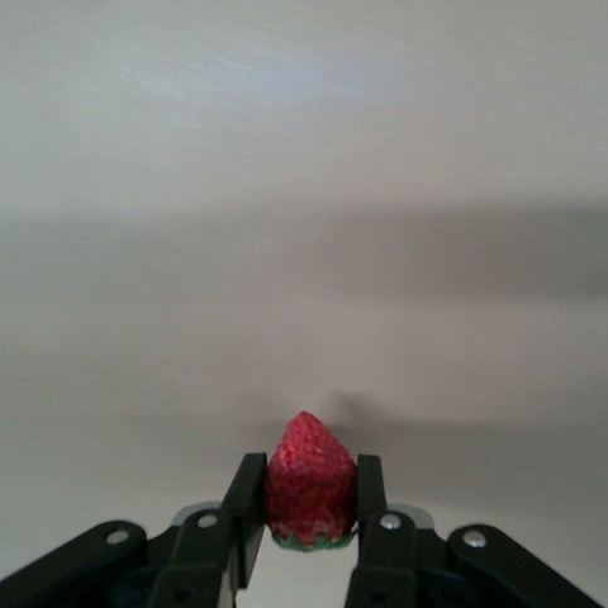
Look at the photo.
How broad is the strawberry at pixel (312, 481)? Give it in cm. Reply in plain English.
Measured across, the strawberry at pixel (312, 481) comes to 3cm.
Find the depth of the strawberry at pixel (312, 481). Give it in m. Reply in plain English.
The depth of the strawberry at pixel (312, 481) is 0.14m.
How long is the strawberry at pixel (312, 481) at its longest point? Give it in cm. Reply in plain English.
The physical length of the strawberry at pixel (312, 481) comes to roughly 4cm.
